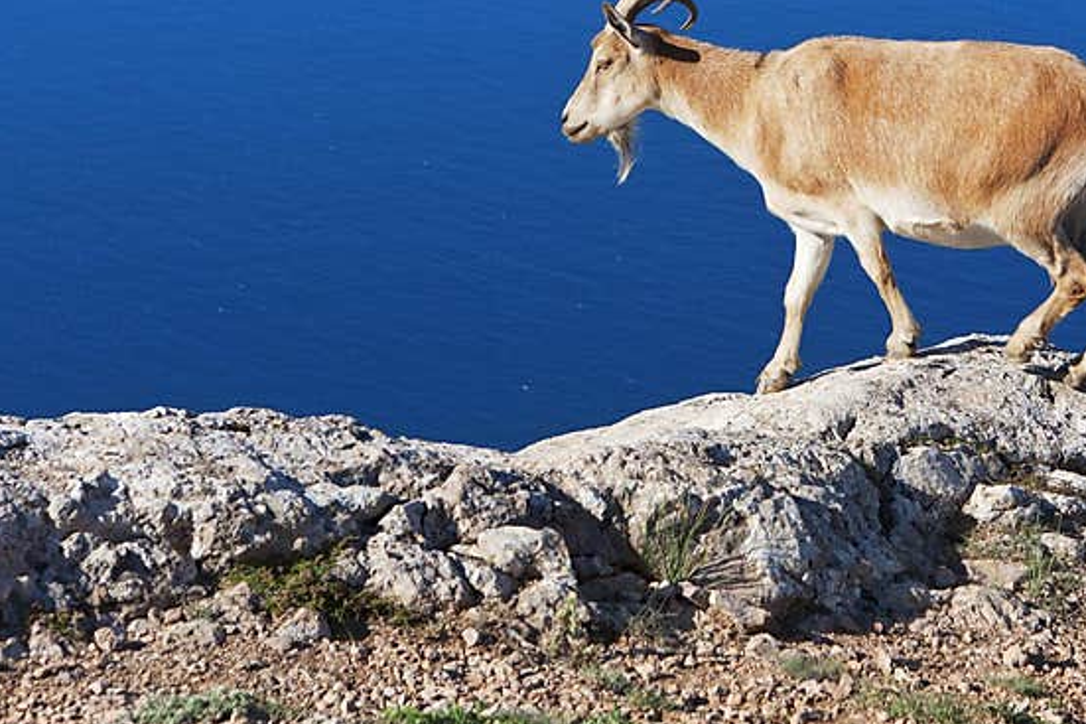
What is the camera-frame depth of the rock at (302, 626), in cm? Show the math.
Opposite edges: (272, 634), (327, 633)
Physical span across the view ≈ 30.8 cm
Span in pixels = √((327 − 272)² + (634 − 633)²) = 55 px
Focal length ≈ 2080 px
Depth = focal length × physical span / span in pixels = 2080 × 30.8 / 55 = 1164.8 cm
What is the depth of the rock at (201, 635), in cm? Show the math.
Opposite edges: (167, 635), (227, 631)
Physical span across the view ≈ 33.2 cm
Span in pixels = √((227 − 167)² + (635 − 631)²) = 60 px
Depth = focal length × physical span / span in pixels = 2080 × 33.2 / 60 = 1150.9 cm
